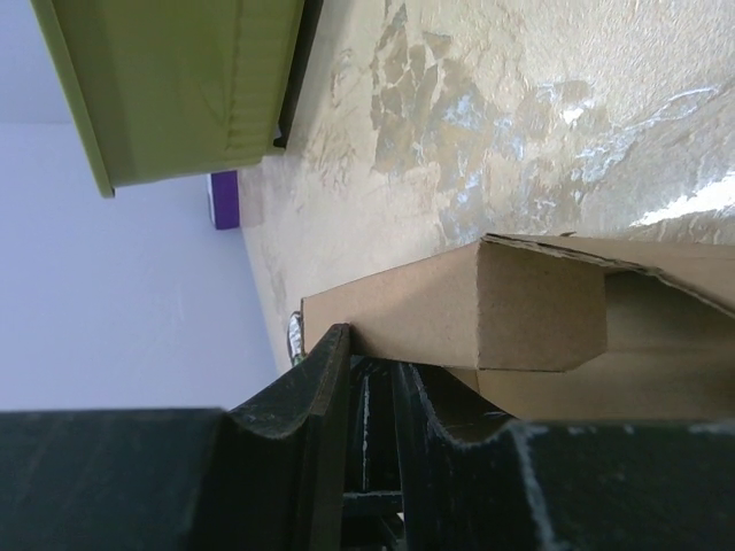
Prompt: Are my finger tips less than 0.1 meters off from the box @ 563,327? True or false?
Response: true

